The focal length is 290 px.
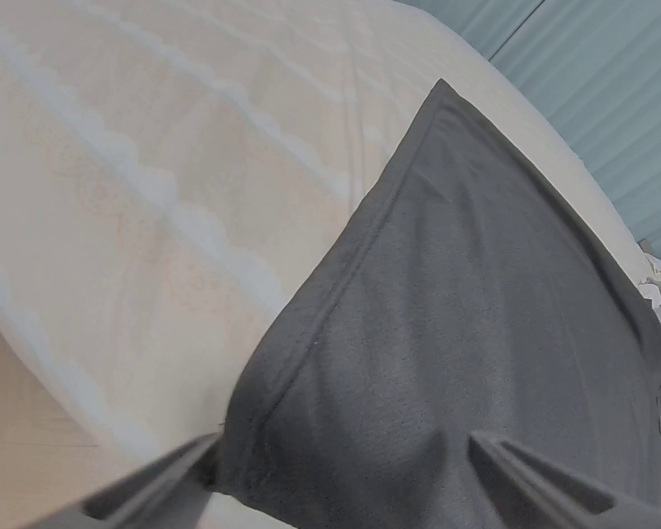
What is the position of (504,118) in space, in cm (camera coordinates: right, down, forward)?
(31.7, -27.9, 46.5)

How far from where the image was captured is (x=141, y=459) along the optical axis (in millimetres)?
73

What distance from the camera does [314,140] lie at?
0.559 ft

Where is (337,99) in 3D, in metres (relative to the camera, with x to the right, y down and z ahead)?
(0.004, -0.124, 0.207)

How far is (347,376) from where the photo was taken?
0.10 meters

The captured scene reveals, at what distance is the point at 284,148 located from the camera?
0.16 m

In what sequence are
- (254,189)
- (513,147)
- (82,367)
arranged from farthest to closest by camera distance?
1. (513,147)
2. (254,189)
3. (82,367)

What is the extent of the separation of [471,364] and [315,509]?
0.10m

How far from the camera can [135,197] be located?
107mm

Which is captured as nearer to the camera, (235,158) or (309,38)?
(235,158)

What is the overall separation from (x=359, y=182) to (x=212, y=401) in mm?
135

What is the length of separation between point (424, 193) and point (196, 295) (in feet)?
0.50

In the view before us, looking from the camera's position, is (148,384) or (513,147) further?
(513,147)

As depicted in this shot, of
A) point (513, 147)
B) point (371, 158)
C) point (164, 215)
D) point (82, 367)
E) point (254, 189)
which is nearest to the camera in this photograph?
point (82, 367)

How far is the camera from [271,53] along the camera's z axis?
0.20 meters

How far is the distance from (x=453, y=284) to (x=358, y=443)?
102 millimetres

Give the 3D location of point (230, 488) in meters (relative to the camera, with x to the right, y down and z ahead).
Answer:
(-0.034, 0.072, 0.077)

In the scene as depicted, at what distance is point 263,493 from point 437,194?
198mm

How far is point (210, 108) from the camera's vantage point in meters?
0.15

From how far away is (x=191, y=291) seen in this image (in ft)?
0.33

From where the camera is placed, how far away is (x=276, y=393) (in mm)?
93

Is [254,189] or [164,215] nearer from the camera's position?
[164,215]

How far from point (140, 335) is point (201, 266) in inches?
1.31
